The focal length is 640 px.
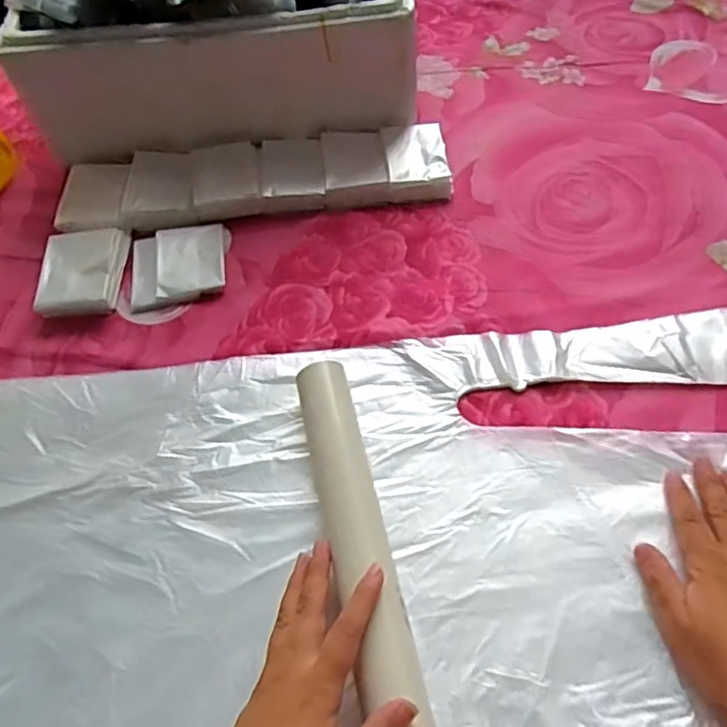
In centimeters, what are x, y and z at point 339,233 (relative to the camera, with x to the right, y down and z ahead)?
(-2.3, -12.9, 61.6)

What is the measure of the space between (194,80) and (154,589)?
1.530ft

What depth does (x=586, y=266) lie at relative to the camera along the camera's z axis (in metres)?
0.565

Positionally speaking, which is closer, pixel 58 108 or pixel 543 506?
pixel 543 506

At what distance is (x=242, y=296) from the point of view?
58.7 centimetres

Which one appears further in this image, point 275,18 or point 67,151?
point 67,151

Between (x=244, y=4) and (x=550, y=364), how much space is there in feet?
1.389

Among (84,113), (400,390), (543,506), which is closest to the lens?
(543,506)

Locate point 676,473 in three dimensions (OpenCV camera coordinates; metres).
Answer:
(0.223, 0.076, 0.460)

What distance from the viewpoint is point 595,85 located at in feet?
2.286

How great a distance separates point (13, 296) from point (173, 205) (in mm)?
168

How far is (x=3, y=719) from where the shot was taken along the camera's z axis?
1.432ft

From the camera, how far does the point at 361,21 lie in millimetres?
558

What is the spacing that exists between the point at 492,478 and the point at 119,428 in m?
0.294

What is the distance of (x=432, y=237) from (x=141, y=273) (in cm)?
27.6

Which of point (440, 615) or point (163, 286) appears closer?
point (440, 615)

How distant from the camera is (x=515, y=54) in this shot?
741 millimetres

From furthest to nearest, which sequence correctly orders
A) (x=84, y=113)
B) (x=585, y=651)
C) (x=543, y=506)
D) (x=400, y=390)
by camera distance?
(x=84, y=113), (x=400, y=390), (x=543, y=506), (x=585, y=651)

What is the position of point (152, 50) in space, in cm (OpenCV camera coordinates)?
(-19.9, -29.6, 57.9)

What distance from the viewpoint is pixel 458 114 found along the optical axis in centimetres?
69.4

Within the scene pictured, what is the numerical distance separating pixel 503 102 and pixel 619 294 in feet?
0.960

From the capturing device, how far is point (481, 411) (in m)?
0.506

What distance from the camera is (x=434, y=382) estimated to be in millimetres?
518
